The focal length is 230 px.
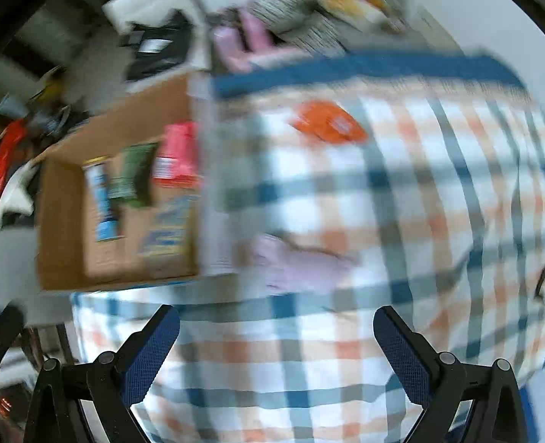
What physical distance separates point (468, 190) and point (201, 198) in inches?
13.87

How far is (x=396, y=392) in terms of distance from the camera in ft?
0.744

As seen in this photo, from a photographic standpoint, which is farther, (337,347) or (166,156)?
(166,156)

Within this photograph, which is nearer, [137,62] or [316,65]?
[316,65]

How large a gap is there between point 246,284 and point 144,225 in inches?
7.45

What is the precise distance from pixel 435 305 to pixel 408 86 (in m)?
0.342

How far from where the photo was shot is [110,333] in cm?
30.4

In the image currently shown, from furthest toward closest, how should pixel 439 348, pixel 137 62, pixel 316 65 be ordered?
pixel 137 62
pixel 316 65
pixel 439 348

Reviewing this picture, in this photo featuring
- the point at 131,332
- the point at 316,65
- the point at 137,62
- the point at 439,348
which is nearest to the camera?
the point at 439,348

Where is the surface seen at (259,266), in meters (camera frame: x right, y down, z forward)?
(-0.016, 0.056, 0.284)

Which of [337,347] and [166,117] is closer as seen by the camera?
[337,347]

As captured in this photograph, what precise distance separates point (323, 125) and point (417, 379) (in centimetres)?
27.9

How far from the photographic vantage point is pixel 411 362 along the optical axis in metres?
0.062

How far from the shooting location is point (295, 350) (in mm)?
260

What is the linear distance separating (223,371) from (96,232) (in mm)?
327

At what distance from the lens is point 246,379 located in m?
0.259

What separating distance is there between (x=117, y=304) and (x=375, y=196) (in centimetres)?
42.6

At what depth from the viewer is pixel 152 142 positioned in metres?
0.351

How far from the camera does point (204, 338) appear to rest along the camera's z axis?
0.276m

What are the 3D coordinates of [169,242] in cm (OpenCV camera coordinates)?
(-10.7, 2.0, 22.9)

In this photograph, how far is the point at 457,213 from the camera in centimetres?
25.3

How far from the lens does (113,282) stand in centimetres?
31.7

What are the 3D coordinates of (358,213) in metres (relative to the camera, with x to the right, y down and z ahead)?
(0.107, -0.011, 0.281)
